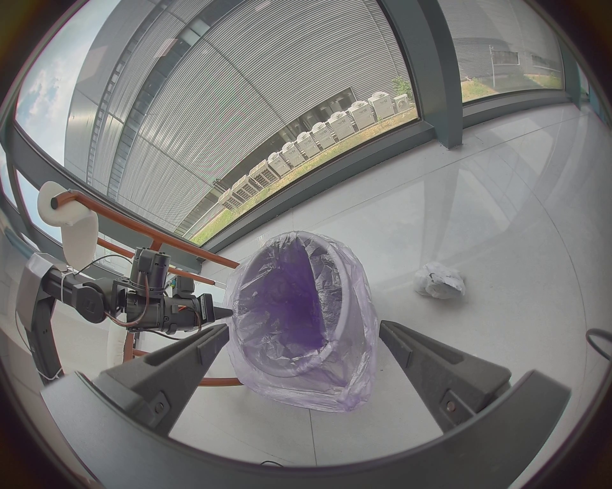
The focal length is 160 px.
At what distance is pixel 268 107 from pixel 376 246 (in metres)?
0.534

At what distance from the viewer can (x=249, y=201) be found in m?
0.757

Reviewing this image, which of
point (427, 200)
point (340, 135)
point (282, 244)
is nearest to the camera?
point (282, 244)

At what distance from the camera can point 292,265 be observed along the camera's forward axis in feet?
0.998

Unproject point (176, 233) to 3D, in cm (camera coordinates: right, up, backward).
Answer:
(-80.4, 6.9, -87.8)

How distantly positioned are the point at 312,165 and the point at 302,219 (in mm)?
224

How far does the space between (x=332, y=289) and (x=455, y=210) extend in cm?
41.4

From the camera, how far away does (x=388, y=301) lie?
0.359m

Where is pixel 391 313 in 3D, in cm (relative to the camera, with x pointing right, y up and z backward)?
(20.2, -16.0, -34.3)

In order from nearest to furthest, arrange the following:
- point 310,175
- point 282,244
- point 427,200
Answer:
point 282,244, point 427,200, point 310,175

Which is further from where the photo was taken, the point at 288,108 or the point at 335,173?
the point at 335,173

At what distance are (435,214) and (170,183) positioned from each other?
0.997m

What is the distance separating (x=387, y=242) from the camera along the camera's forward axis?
1.373ft

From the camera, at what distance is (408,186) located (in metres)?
0.442

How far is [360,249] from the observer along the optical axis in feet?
1.501

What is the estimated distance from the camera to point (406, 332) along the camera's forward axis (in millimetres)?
70

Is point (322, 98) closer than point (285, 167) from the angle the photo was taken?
Yes

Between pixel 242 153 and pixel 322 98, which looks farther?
pixel 242 153

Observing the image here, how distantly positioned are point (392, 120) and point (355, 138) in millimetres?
158

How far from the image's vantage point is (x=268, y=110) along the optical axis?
42.9 cm

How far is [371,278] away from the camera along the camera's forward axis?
16.00 inches

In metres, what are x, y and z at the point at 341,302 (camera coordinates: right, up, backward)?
(0.043, -0.068, -0.187)

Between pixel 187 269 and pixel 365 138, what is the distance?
1211 millimetres
